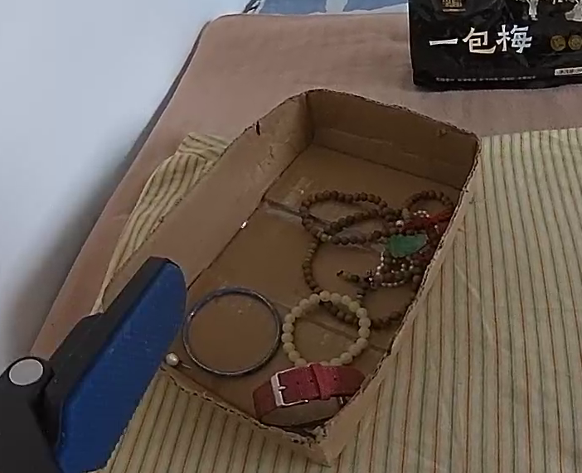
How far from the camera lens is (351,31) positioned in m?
0.62

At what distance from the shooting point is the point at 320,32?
0.63 metres

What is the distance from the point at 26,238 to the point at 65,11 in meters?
0.20

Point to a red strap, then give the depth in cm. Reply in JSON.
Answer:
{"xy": [304, 383], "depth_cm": 26.3}

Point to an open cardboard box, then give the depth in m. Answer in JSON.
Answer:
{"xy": [437, 262], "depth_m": 0.300}

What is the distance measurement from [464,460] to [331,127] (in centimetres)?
29.6

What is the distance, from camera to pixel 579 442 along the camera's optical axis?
258 millimetres

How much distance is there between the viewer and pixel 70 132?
17.41 inches

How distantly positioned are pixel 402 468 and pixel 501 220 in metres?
0.21

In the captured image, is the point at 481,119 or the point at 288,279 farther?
the point at 481,119

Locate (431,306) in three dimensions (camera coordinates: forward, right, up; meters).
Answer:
(0.345, 0.095, -0.050)

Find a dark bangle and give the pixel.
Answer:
[231, 330]

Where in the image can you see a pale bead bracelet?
(325, 328)

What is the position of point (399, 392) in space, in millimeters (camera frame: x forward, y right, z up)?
(311, 64, -101)

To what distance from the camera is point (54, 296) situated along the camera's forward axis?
0.44 meters

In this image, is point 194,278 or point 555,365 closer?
point 555,365

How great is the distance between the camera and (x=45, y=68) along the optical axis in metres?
0.40

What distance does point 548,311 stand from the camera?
31.9 cm

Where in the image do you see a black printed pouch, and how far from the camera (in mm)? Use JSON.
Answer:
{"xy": [514, 17], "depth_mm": 453}

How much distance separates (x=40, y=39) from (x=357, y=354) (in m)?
0.36

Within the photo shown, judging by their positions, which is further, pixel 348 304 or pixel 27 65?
pixel 27 65

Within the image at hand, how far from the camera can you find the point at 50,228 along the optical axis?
42.9 centimetres
